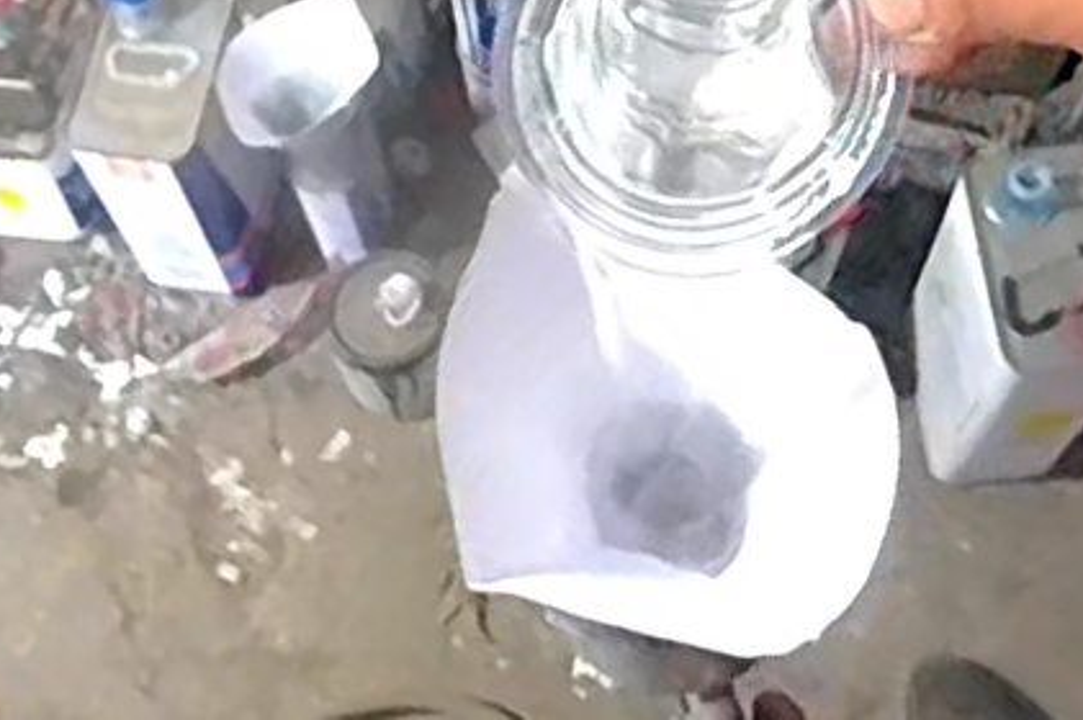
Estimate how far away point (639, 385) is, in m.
0.369
